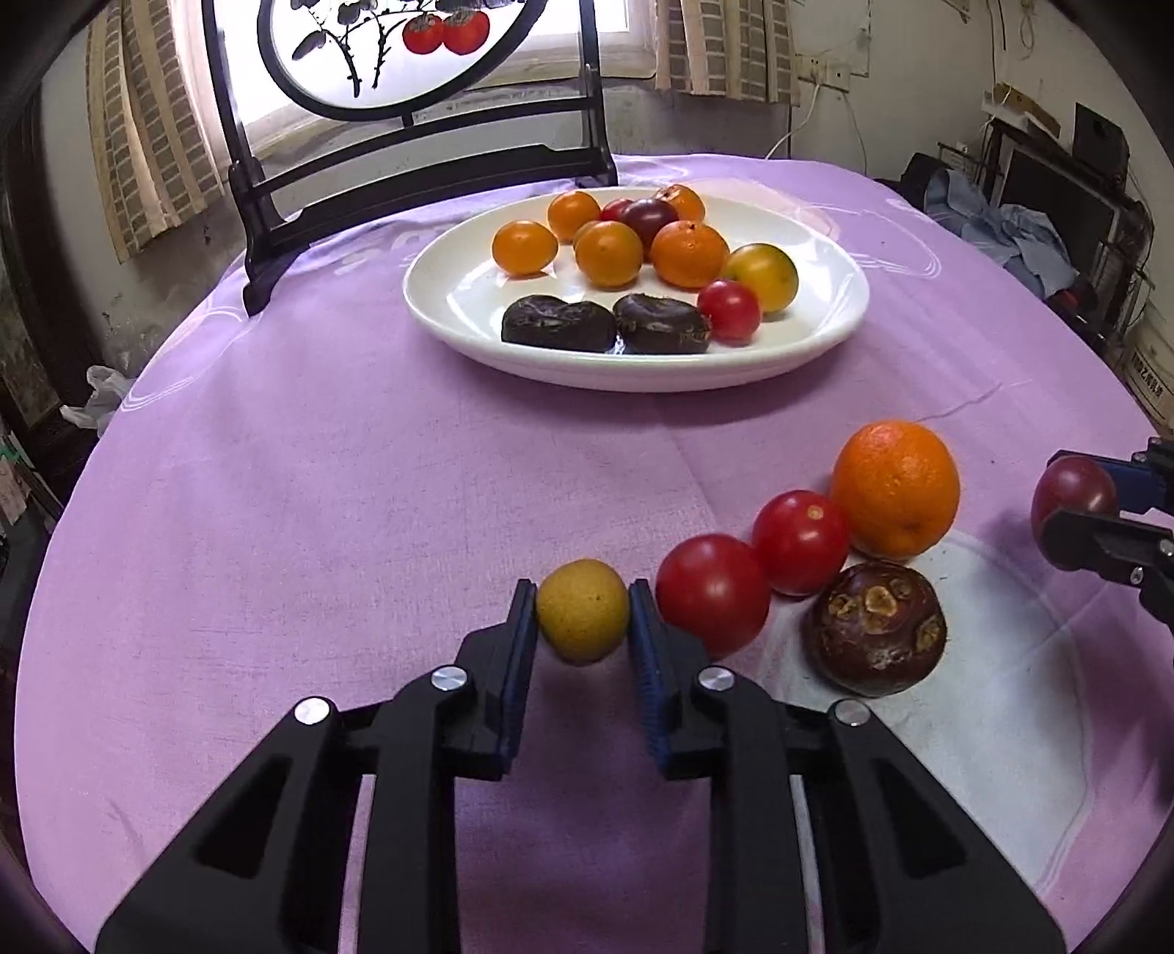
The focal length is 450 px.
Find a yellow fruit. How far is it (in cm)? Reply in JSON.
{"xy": [580, 604], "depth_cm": 10.6}
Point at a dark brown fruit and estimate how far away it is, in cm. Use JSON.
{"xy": [874, 630], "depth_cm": 9.6}
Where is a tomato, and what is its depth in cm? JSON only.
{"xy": [711, 584], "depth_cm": 10.5}
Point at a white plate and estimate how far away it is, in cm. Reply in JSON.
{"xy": [454, 286], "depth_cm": 24.0}
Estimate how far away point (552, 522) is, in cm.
14.8
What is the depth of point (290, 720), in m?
0.060
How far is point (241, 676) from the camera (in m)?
0.113
